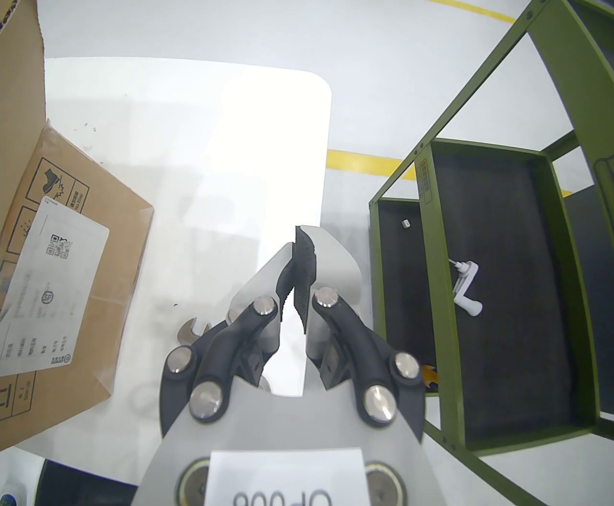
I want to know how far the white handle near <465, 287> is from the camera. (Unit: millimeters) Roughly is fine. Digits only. 463
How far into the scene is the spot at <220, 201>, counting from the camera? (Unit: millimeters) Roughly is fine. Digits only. 311
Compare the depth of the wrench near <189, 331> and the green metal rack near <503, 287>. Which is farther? green metal rack
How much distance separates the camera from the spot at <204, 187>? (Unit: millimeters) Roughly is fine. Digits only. 315
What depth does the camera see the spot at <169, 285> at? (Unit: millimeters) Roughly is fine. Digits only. 281
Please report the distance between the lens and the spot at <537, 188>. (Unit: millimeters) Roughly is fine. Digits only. 557
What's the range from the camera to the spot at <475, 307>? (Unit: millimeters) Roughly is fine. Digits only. 453
